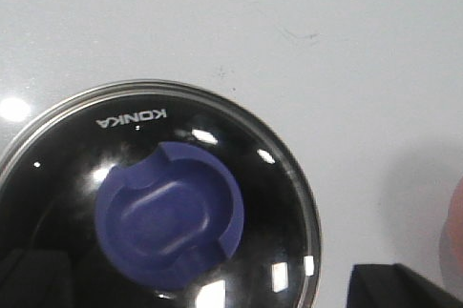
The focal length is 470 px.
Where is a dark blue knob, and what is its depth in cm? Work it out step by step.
Position in the image: (169, 215)
Edge pixels: (106, 254), (231, 174)
Apparent size = sqrt((231 - 106)^2 + (254 - 174)^2) = 148 px
True size: about 6.0 cm
Depth = focal length * true size / apparent size = 470 * 6.0 / 148 = 19.1 cm
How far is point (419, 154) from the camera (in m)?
0.383
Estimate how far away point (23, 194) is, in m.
0.226
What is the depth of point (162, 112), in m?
0.251
